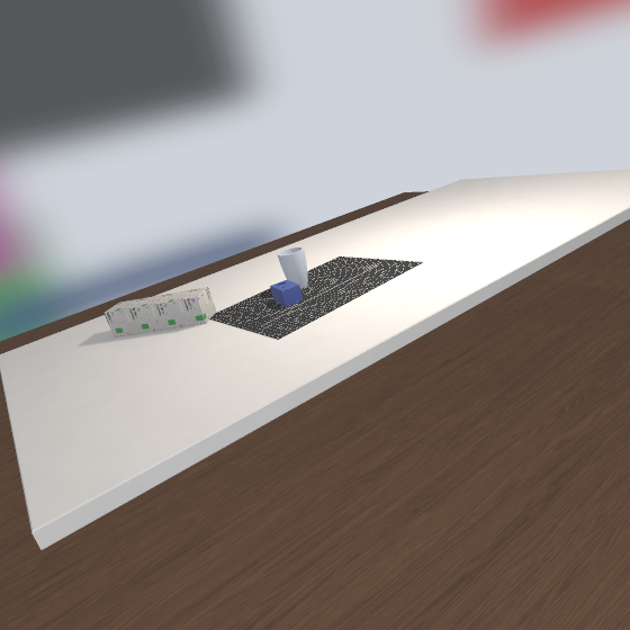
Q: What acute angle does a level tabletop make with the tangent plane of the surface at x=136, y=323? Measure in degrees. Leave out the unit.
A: 90
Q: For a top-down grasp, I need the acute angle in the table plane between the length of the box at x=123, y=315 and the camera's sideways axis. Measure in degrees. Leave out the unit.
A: 11
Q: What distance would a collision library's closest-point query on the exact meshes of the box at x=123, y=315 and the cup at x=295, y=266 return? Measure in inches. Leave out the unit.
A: 6.6
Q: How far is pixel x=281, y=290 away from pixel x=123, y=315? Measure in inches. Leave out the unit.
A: 14.3
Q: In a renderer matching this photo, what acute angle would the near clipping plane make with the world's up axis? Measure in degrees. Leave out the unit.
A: 20
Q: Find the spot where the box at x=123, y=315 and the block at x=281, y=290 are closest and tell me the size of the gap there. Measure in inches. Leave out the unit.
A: 5.3
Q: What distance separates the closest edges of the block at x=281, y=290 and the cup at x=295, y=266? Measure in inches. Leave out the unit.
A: 0.9
